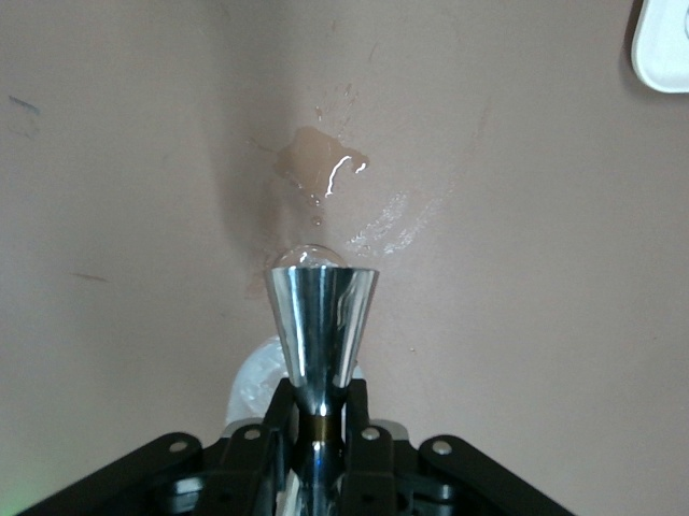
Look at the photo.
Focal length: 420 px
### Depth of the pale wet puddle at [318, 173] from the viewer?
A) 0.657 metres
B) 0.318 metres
B) 0.318 metres

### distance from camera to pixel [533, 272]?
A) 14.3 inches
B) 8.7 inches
A) 14.3 inches

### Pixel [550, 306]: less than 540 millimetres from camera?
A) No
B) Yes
B) Yes

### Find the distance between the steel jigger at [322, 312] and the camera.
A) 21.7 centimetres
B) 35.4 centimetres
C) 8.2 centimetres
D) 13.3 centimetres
D) 13.3 centimetres

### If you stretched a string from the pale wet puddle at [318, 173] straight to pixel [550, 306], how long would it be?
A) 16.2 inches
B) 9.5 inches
B) 9.5 inches

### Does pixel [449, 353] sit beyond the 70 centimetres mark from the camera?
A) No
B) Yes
A) No

